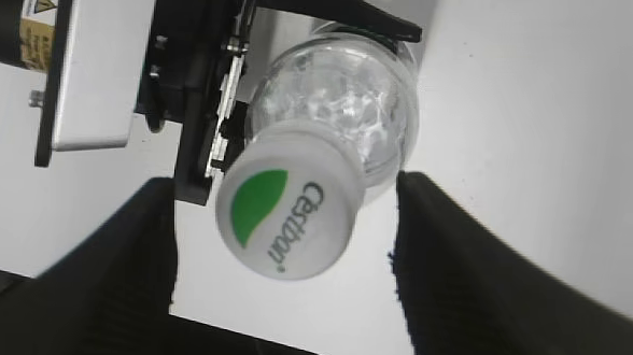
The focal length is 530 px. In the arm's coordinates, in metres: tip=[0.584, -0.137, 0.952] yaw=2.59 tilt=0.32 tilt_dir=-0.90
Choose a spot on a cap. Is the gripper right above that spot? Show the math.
Cap: pixel (289, 215)
Where the gripper would land: (286, 217)
Offset right in the image ≈ 0.004 m
Offset up in the image ≈ 0.007 m
Image right, in the arm's axes = (cos(yaw), sin(yaw)) = (cos(2.59), sin(2.59)) = (-0.852, 0.524)
Image up, in the arm's axes = (-sin(yaw), cos(yaw)) = (-0.524, -0.852)
Move = offset right · image right + offset up · image up = 0.004 · (-0.852, 0.524) + 0.007 · (-0.524, -0.852) = (-0.007, -0.004) m
Target = tip + move = (0.584, -0.137) + (-0.007, -0.004) = (0.577, -0.141) m
Distance to move = √((-0.007)² + (-0.004)²) = 0.008 m
Lined up (within 0.02 m)? 0.008 < 0.02, so yes
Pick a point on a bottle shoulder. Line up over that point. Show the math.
Bottle shoulder: pixel (360, 100)
Where the gripper would land: (286, 217)
Offset right in the image ≈ 0.010 m
Offset up in the image ≈ 0.016 m
Image right, in the arm's axes = (cos(yaw), sin(yaw)) = (cos(2.59), sin(2.59)) = (-0.852, 0.524)
Image up, in the arm's axes = (-sin(yaw), cos(yaw)) = (-0.524, -0.852)
Move = offset right · image right + offset up · image up = 0.010 · (-0.852, 0.524) + 0.016 · (-0.524, -0.852) = (-0.017, -0.008) m
Target = tip + move = (0.584, -0.137) + (-0.017, -0.008) = (0.567, -0.145) m
Distance to move = √((-0.017)² + (-0.008)²) = 0.019 m
Lined up before the move (within 0.02 m)? 0.019 < 0.02, so yes
